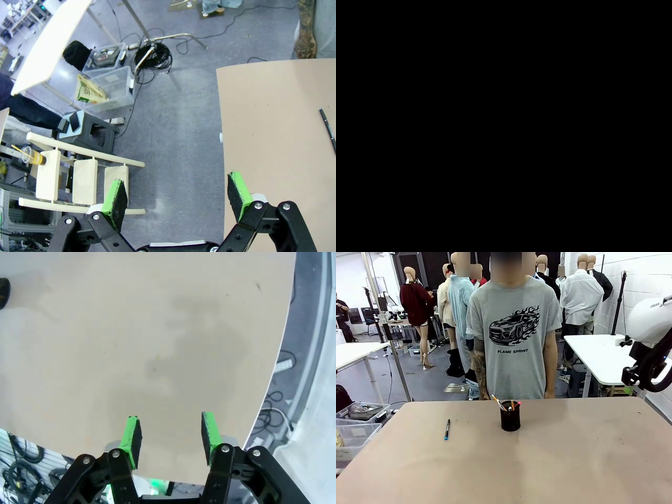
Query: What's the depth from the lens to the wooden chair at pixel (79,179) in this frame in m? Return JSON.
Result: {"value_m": 1.17}
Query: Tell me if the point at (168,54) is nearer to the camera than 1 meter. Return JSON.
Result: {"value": false}
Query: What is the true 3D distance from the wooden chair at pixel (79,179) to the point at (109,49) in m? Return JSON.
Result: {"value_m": 1.57}
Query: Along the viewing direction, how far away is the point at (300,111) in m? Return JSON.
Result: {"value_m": 0.41}
